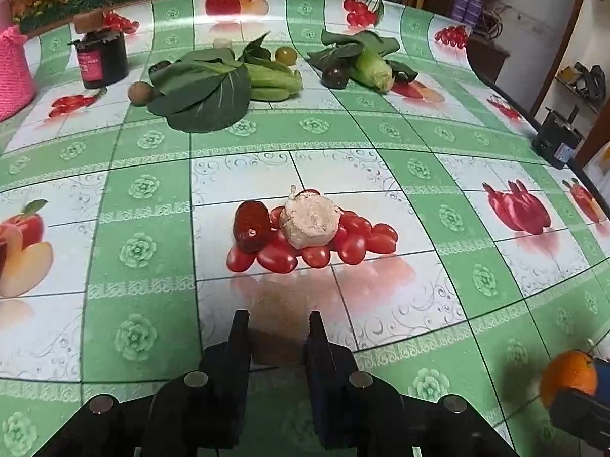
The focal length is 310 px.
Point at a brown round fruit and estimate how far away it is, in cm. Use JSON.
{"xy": [140, 91], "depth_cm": 23.3}
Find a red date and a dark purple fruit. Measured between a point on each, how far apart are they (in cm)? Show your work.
Red date: pixel (252, 221), depth ≈ 15.2 cm
Dark purple fruit: pixel (336, 75), depth ≈ 27.8 cm
Difference across the image ≈ 17.7 cm
Depth difference = 27.8 - 15.2 = 12.6 cm
Distance = √(difference across the image² + depth difference²) = √(17.7² + 12.6²) = 21.7 cm
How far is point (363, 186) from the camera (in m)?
0.197
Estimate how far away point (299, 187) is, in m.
0.191
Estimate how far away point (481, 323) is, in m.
0.144
